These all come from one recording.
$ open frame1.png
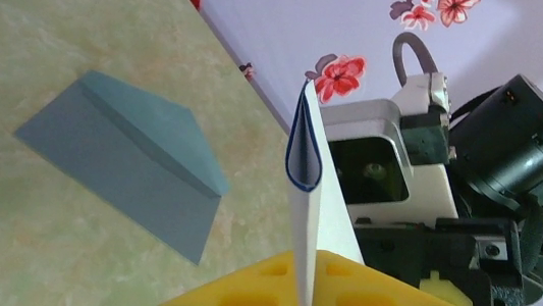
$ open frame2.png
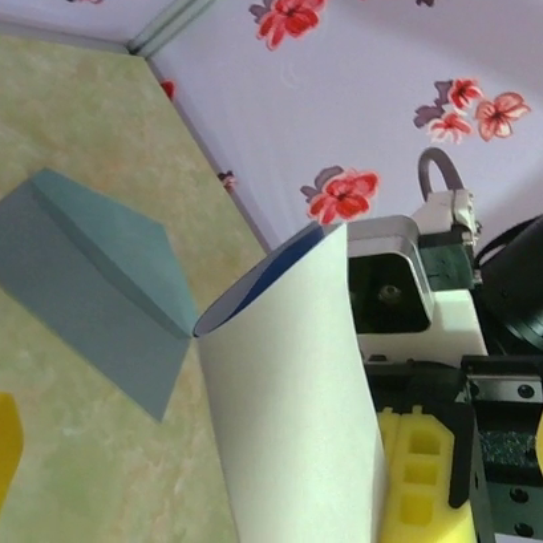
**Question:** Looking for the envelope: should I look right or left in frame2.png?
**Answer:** Left

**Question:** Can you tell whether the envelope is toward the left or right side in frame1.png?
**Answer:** Left

